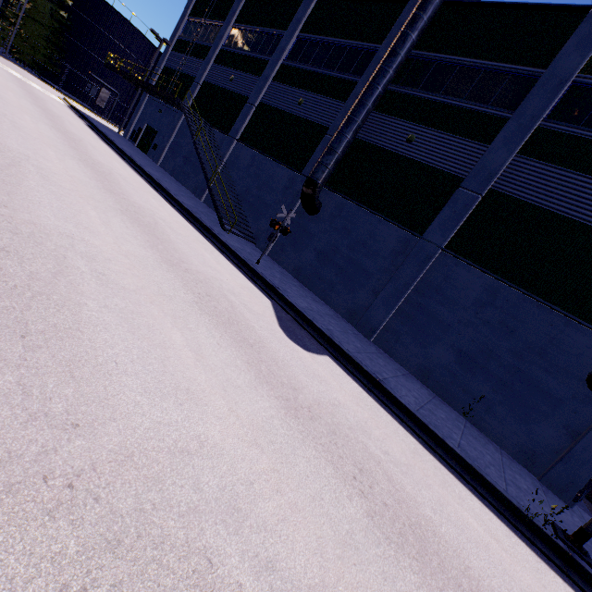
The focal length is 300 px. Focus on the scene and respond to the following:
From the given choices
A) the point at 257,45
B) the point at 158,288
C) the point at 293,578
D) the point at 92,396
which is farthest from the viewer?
the point at 257,45

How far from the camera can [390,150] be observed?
14477mm

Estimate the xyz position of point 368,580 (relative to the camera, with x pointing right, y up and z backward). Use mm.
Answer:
(762, -2986, -3107)

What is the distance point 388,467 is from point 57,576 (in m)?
4.86

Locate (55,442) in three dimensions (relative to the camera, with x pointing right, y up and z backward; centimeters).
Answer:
(-202, -123, -248)

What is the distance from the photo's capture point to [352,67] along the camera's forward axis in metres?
16.7

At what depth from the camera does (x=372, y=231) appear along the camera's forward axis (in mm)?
14266

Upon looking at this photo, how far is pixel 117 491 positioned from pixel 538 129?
16115 millimetres

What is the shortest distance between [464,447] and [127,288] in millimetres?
9159

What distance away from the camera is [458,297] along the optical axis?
38.8 feet

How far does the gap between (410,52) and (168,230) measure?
13.9 m

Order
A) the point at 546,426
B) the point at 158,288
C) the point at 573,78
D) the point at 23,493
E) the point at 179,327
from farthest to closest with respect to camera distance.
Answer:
1. the point at 573,78
2. the point at 546,426
3. the point at 158,288
4. the point at 179,327
5. the point at 23,493

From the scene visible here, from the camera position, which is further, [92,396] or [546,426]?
[546,426]

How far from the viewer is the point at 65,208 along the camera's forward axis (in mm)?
6785

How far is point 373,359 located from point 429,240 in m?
5.76

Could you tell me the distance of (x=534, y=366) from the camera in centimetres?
1023

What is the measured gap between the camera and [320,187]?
15.1 m

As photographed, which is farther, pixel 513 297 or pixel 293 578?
pixel 513 297

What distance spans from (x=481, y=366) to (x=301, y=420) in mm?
9155

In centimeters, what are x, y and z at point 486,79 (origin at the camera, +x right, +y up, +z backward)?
(822, 938, -1280)

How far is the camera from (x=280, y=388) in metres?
5.50

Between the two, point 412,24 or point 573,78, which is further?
point 412,24

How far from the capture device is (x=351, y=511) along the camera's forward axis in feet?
12.6
